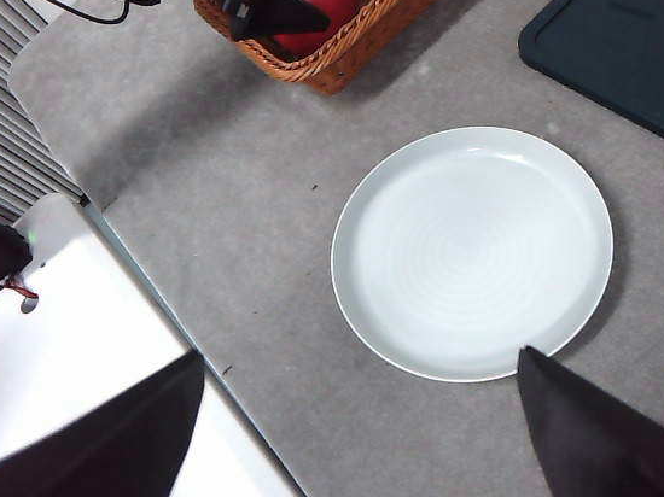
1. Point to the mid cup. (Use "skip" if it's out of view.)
skip
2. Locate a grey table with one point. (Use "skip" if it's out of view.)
(207, 163)
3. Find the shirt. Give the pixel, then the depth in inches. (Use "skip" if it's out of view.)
skip
